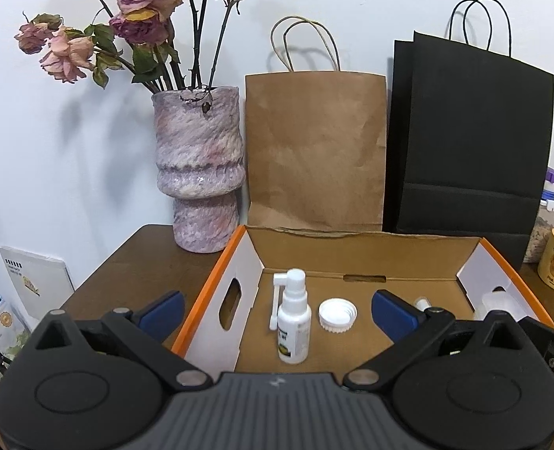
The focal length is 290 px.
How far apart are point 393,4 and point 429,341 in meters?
0.49

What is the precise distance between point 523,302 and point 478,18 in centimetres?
45.8

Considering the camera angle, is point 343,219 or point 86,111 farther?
point 86,111

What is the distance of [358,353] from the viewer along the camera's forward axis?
0.883 feet

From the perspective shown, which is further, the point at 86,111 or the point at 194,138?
the point at 86,111

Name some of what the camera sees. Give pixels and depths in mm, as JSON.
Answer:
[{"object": "black paper bag", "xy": [469, 142], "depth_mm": 321}, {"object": "white cap", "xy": [338, 315], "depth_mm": 300}, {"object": "brown table", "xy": [123, 268], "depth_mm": 398}, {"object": "white spray bottle", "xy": [294, 325], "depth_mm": 234}, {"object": "brown paper bag", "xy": [314, 154], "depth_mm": 403}]

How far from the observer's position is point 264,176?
0.44m

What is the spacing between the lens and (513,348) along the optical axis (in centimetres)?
6.6

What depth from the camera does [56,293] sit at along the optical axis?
0.72 m

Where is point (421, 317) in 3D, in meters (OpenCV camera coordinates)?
(0.053, 0.034, 0.095)

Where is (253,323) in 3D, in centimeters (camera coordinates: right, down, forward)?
(-2.6, 10.8, 31.0)

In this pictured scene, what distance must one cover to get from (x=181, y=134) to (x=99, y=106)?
0.29m

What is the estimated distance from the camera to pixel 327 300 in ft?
1.05

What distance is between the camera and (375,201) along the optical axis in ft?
1.35

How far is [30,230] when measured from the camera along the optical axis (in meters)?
0.65

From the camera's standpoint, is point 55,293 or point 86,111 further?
point 55,293

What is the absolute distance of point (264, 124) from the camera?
41.5cm

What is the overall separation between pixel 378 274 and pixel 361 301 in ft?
0.19
